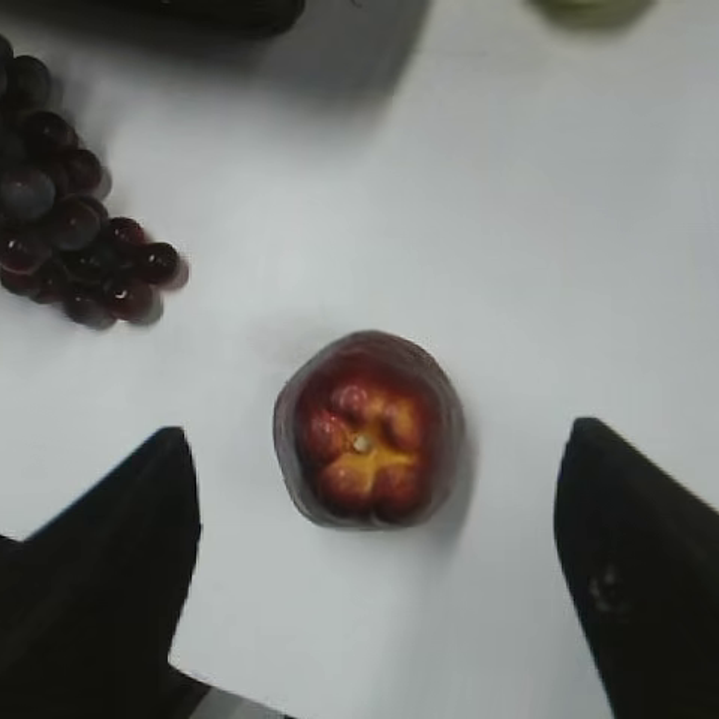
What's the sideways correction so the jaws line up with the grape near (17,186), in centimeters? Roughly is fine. left 12
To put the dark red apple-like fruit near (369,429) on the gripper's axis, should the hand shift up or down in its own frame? down
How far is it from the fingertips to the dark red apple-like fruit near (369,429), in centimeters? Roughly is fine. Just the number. 10
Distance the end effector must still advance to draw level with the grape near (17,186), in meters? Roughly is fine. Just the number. 0.15
